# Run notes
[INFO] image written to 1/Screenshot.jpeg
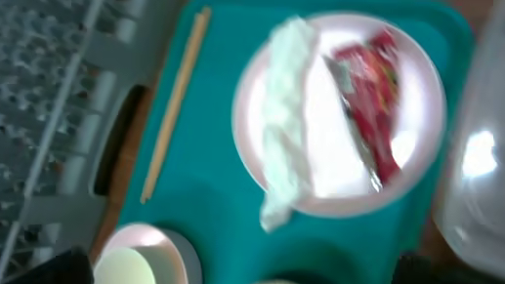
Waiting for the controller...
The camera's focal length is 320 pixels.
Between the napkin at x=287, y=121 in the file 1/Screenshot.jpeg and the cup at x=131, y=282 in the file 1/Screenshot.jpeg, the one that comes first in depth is the cup.
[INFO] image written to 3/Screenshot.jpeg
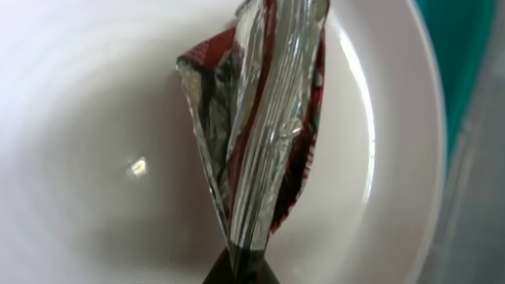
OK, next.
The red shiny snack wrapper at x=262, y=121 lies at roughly 7.7 centimetres from the camera.
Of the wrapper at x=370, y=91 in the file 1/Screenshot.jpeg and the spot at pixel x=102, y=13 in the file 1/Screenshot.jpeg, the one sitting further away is the spot at pixel x=102, y=13 in the file 1/Screenshot.jpeg.
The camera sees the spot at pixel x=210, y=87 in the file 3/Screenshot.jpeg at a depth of 8.6 centimetres.
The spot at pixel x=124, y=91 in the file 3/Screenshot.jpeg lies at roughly 9.7 centimetres from the camera.
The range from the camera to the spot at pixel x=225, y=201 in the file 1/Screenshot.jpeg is 34.3 centimetres.
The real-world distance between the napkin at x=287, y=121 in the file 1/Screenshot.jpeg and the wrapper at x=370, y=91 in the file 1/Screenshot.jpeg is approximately 8.2 centimetres.
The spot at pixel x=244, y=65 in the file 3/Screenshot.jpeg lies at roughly 8.1 centimetres from the camera.
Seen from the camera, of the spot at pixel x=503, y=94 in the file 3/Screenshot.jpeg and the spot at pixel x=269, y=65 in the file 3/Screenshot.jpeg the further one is the spot at pixel x=503, y=94 in the file 3/Screenshot.jpeg.
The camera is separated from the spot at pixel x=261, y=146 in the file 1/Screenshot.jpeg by 32.7 centimetres.
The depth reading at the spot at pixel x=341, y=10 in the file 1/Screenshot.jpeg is 31.5 centimetres.
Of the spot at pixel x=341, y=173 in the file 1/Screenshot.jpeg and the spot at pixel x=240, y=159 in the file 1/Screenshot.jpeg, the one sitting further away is the spot at pixel x=240, y=159 in the file 1/Screenshot.jpeg.
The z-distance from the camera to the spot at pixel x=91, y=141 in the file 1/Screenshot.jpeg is 36.4 centimetres.
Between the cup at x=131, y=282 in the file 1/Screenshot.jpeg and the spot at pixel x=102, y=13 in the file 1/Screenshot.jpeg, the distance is 26.7 centimetres.
